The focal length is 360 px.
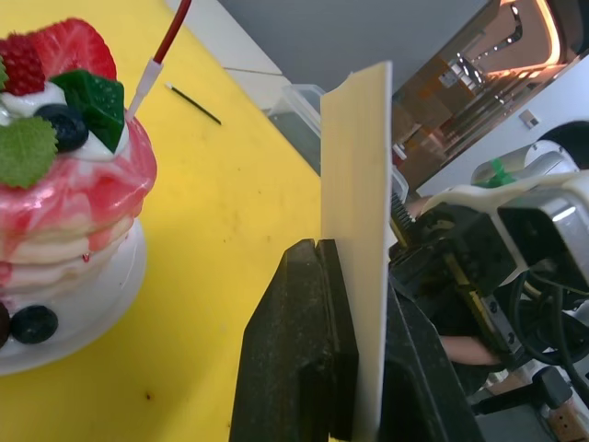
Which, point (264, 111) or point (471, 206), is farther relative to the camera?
point (264, 111)

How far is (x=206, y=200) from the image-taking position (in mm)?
253

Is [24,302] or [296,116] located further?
[296,116]

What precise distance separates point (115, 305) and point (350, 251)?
0.425ft

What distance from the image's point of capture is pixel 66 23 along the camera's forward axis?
0.126 meters

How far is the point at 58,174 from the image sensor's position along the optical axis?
0.108m

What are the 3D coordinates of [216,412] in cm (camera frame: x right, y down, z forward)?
(-3.7, 8.9, 17.0)

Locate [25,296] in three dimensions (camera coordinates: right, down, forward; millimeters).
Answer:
(-96, 26, 128)

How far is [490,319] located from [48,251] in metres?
0.198

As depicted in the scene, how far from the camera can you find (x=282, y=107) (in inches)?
17.61

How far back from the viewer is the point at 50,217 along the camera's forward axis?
10.6cm

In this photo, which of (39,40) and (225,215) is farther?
(225,215)

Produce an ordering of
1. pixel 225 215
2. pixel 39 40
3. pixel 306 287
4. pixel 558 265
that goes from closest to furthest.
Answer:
1. pixel 306 287
2. pixel 39 40
3. pixel 558 265
4. pixel 225 215

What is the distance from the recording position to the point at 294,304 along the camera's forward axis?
0.063 m

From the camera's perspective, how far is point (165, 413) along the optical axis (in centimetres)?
15.3

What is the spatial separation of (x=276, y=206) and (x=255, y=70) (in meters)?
0.354

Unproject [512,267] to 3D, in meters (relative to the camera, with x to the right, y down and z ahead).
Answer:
(0.109, 0.022, 0.182)

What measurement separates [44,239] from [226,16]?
0.694 metres

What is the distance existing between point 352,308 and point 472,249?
14.2 centimetres

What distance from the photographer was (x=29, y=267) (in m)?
0.120

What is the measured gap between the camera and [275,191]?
1.063 ft

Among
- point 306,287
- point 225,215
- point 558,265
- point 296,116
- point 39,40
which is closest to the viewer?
point 306,287

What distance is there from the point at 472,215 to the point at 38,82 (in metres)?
0.188
